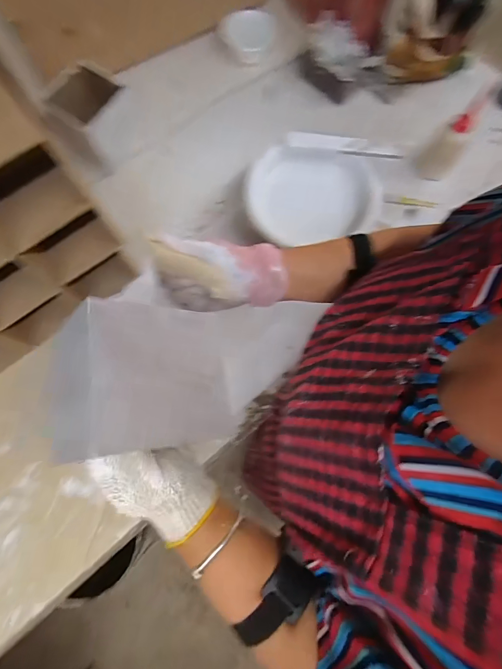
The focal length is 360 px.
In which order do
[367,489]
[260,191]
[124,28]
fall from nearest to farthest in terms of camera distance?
[367,489] < [260,191] < [124,28]

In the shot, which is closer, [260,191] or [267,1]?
[260,191]

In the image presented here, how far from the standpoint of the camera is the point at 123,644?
1.175m

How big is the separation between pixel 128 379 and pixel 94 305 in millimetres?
58

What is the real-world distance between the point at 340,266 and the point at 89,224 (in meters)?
0.336

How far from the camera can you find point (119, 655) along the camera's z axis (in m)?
1.158

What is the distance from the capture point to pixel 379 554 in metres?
0.181

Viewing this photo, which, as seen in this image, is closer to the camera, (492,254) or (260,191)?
(492,254)

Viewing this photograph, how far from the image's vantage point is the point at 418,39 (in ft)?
2.244

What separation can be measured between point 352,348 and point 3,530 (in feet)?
2.047

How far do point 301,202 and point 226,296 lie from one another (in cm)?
38.1

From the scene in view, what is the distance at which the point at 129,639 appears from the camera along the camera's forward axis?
118.7cm

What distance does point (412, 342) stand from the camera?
23.2 cm

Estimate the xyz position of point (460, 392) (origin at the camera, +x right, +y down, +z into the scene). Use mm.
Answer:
(116, 32, 197)

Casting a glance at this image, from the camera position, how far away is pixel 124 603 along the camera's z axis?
1201 mm

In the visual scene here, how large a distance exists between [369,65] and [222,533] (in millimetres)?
861

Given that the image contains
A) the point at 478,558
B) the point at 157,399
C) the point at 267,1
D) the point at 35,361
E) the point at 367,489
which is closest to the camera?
the point at 478,558

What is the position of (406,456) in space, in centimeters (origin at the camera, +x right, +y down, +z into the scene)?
(8.1, 6.3, 18.5)

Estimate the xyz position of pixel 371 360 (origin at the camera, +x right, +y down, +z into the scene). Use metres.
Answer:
(0.086, 0.018, 0.253)

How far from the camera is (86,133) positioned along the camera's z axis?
630 mm

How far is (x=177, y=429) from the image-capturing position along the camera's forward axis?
263mm

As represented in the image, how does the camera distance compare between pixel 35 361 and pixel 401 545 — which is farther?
pixel 35 361

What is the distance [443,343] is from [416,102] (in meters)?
0.834
